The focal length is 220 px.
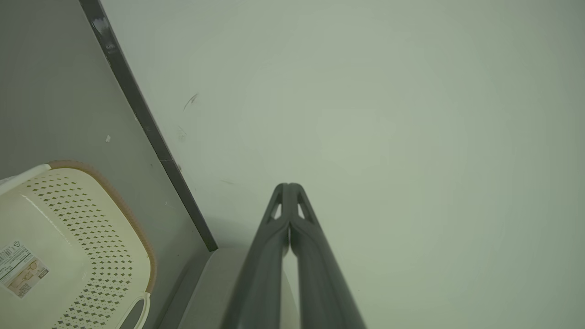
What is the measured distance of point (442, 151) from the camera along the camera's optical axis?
54.3cm

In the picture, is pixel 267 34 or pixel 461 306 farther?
pixel 461 306

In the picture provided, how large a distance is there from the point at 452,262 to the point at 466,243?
0.312ft

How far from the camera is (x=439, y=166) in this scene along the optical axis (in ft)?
1.845

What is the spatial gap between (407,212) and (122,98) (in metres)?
0.830

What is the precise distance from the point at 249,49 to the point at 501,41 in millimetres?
501

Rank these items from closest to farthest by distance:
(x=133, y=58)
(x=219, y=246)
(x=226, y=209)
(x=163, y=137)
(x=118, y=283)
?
(x=118, y=283) < (x=133, y=58) < (x=163, y=137) < (x=226, y=209) < (x=219, y=246)

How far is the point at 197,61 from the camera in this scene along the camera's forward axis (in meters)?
0.505

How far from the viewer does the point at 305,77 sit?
1.640 ft

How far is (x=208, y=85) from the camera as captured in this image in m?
0.533

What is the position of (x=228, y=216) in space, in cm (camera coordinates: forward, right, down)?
(75.7, -21.8, 19.5)

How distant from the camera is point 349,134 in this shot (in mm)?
557

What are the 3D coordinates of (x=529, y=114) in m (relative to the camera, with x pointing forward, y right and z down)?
(0.467, 0.521, -0.097)

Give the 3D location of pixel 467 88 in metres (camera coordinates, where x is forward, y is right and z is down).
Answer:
(0.462, 0.368, -0.149)

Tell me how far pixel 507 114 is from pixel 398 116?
0.764ft

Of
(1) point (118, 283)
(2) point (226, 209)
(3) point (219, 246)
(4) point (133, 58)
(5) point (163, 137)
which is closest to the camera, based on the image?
(1) point (118, 283)

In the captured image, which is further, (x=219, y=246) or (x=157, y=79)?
(x=219, y=246)

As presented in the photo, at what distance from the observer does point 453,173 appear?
0.567 metres

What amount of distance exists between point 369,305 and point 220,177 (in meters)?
0.817

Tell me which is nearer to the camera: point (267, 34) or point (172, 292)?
point (267, 34)

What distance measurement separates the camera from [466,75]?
17.69 inches

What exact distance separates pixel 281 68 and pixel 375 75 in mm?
205

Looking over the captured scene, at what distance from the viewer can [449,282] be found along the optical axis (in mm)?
780
